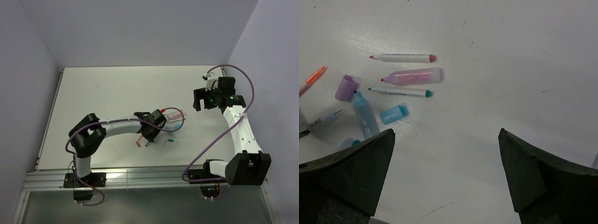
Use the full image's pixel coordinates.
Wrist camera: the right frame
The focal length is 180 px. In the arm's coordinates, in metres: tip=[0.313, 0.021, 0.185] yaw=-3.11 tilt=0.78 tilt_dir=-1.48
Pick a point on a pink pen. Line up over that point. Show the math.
Pink pen: pixel (414, 76)
Spot straight below the gripper: (456, 111)
Offset right in the picture ~ -0.071 m
Offset up in the picture ~ 0.062 m
Picture right, in the arm's axes = (cos(yaw), sin(yaw)) = (cos(-3.11), sin(-3.11)) = (-1.000, -0.032)
Picture up, in the arm's axes = (-sin(yaw), cos(yaw)) = (0.032, -1.000)
Move = offset right * picture right + offset up * picture up = -0.071 * (-1.000, -0.032) + 0.062 * (0.032, -1.000) = (0.073, -0.060) m
Goal = tip + move = (0.313, 0.021) + (0.073, -0.060) = (0.386, -0.039) m
Length of the move = sqrt(0.073**2 + (-0.060)**2) = 0.094 m
Lined up to begin with (within 0.02 m)? 0.094 >= 0.02, so no
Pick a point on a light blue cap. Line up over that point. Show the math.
Light blue cap: pixel (394, 114)
Spot straight below the gripper: (456, 111)
Offset right in the picture ~ -0.108 m
Offset up in the picture ~ -0.003 m
Picture right, in the arm's axes = (cos(yaw), sin(yaw)) = (cos(-3.11), sin(-3.11)) = (-1.000, -0.032)
Picture up, in the arm's axes = (-sin(yaw), cos(yaw)) = (0.032, -1.000)
Move = offset right * picture right + offset up * picture up = -0.108 * (-1.000, -0.032) + (-0.003) * (0.032, -1.000) = (0.108, 0.006) m
Goal = tip + move = (0.313, 0.021) + (0.108, 0.006) = (0.421, 0.027) m
Length of the move = sqrt(0.108**2 + 0.006**2) = 0.108 m
Lined up to begin with (within 0.02 m)? 0.108 >= 0.02, so no
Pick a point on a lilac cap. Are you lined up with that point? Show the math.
Lilac cap: pixel (346, 88)
Spot straight below the gripper: (456, 111)
Offset right in the picture ~ -0.191 m
Offset up in the picture ~ 0.043 m
Picture right, in the arm's axes = (cos(yaw), sin(yaw)) = (cos(-3.11), sin(-3.11)) = (-1.000, -0.032)
Picture up, in the arm's axes = (-sin(yaw), cos(yaw)) = (0.032, -1.000)
Move = offset right * picture right + offset up * picture up = -0.191 * (-1.000, -0.032) + 0.043 * (0.032, -1.000) = (0.192, -0.037) m
Goal = tip + move = (0.313, 0.021) + (0.192, -0.037) = (0.505, -0.016) m
Length of the move = sqrt(0.192**2 + (-0.037)**2) = 0.196 m
Lined up (within 0.02 m)? 0.196 >= 0.02, so no
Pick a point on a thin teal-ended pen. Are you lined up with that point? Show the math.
Thin teal-ended pen: pixel (399, 92)
Spot straight below the gripper: (456, 111)
Offset right in the picture ~ -0.100 m
Offset up in the picture ~ 0.035 m
Picture right, in the arm's axes = (cos(yaw), sin(yaw)) = (cos(-3.11), sin(-3.11)) = (-1.000, -0.032)
Picture up, in the arm's axes = (-sin(yaw), cos(yaw)) = (0.032, -1.000)
Move = offset right * picture right + offset up * picture up = -0.100 * (-1.000, -0.032) + 0.035 * (0.032, -1.000) = (0.101, -0.032) m
Goal = tip + move = (0.313, 0.021) + (0.101, -0.032) = (0.414, -0.011) m
Length of the move = sqrt(0.101**2 + (-0.032)**2) = 0.106 m
Lined up (within 0.02 m)? 0.106 >= 0.02, so no
